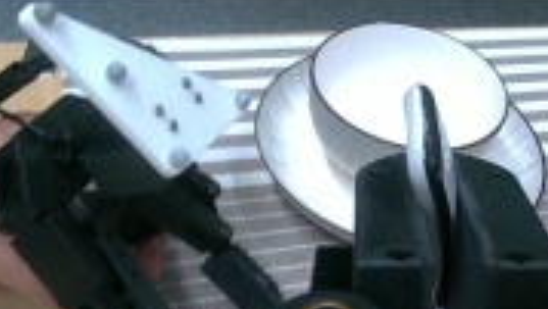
Q: Which is nearer to us in this shot, the surface at (292, 22) or the plate @ (283, 142)?
A: the plate @ (283, 142)
Q: How far off is the surface at (163, 4) from whoever took this picture? Round it.
A: 157 cm
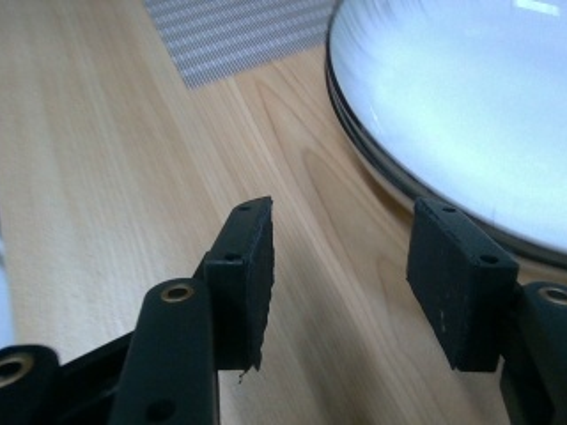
Q: How far off is the white plate @ (534, 115) from whoever took this picture? Round it.
A: 16 cm
